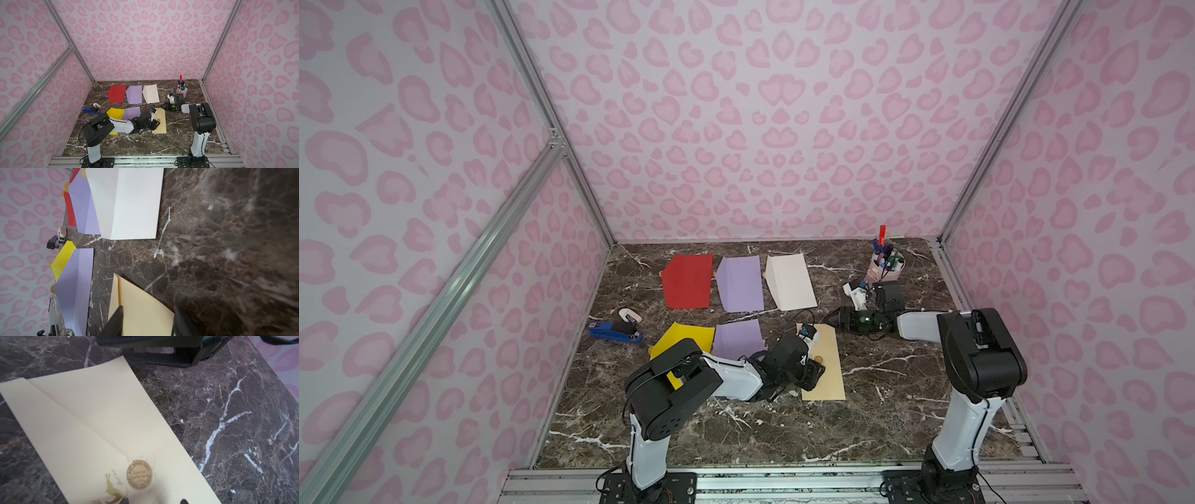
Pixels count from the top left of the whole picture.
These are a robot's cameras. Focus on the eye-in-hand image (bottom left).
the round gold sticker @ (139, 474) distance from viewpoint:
10 cm
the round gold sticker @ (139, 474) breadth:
2 cm
